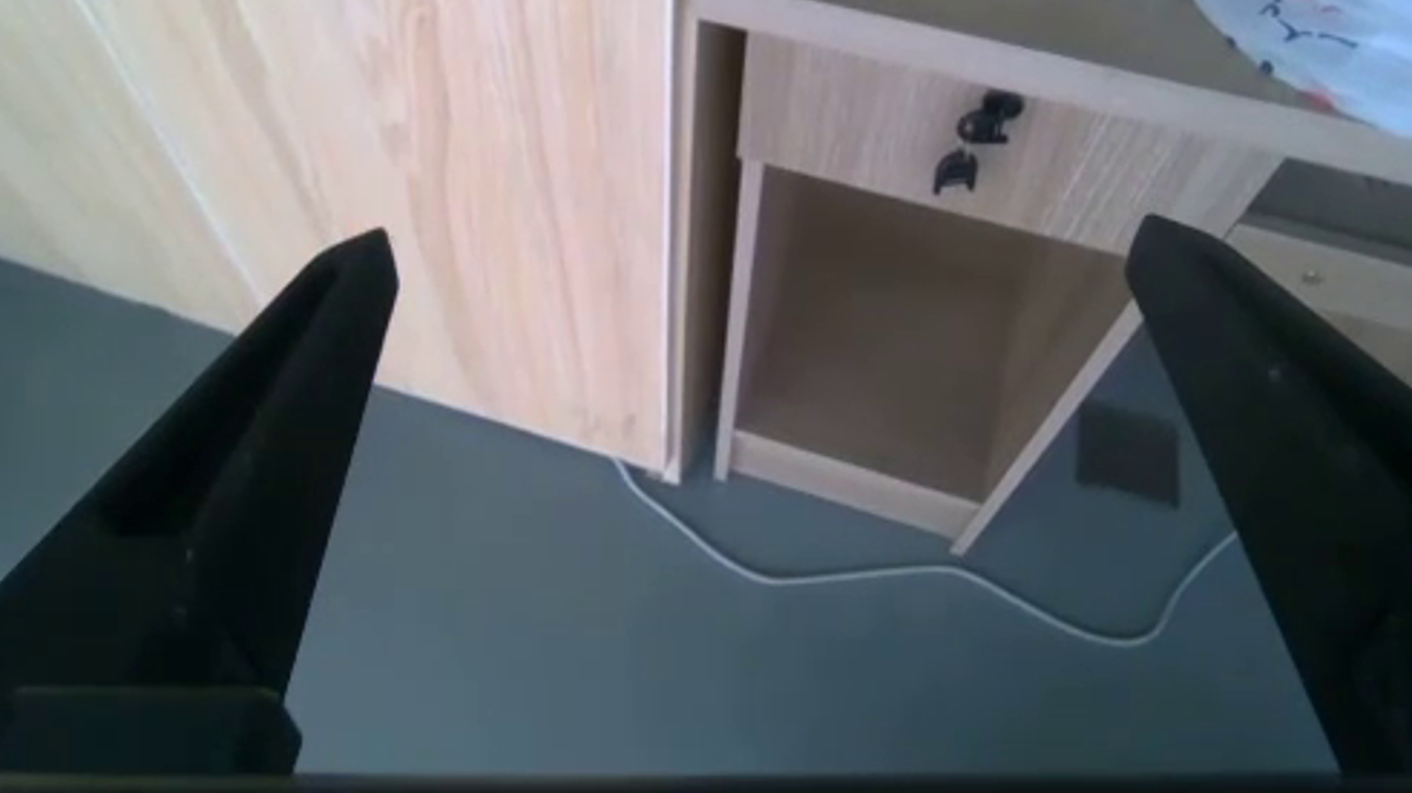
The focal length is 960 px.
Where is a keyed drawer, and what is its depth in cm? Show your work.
Position in the image: (852, 119)
Edges: (746, 95), (1238, 214)
Size in pixels = sqrt((1238 - 746)^2 + (214 - 95)^2) = 506 px
True size: about 28.8 cm
Depth = focal length * true size / size in pixels = 960 * 28.8 / 506 = 54.6 cm
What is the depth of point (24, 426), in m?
1.08
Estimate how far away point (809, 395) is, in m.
1.02
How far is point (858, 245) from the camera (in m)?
1.12
